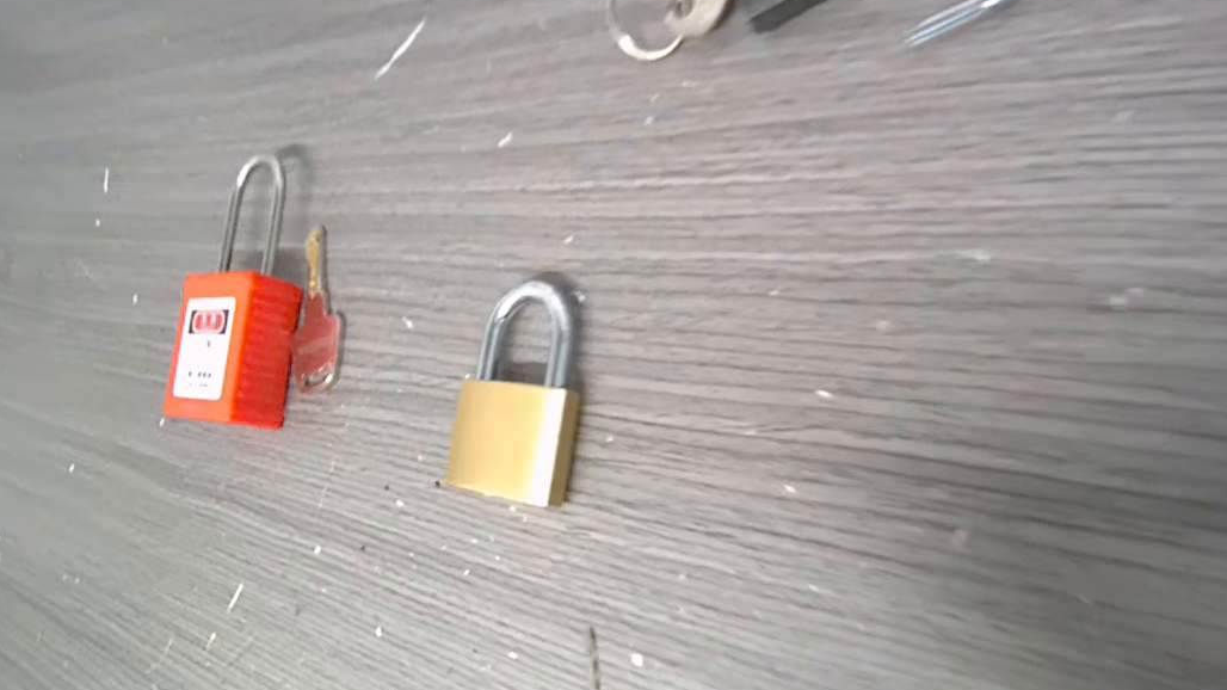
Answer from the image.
Prompt: After applying np.flipud to the image, which would appear lower, the red padlock at 240,310 or the small brass padlock at 518,419?
Response: The red padlock.

Prompt: Mirror the photo across its vertical centre line. From the red padlock at 240,310, which way is the small brass padlock at 518,419 now, right or left?
Response: Left.

Prompt: Reading the image from its left edge, does the small brass padlock at 518,419 come later than the red padlock at 240,310?
Response: Yes.

